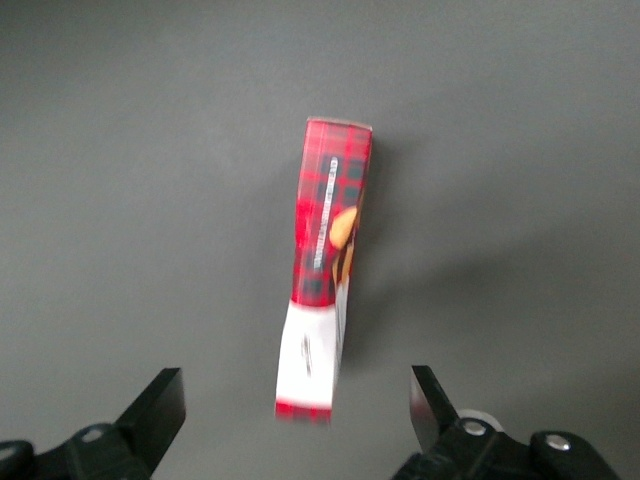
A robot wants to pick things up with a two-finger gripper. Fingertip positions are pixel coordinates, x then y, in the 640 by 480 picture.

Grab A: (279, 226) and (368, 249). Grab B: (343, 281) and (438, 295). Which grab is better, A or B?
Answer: A

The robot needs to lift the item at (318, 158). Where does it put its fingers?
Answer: [[281, 273], [356, 283]]

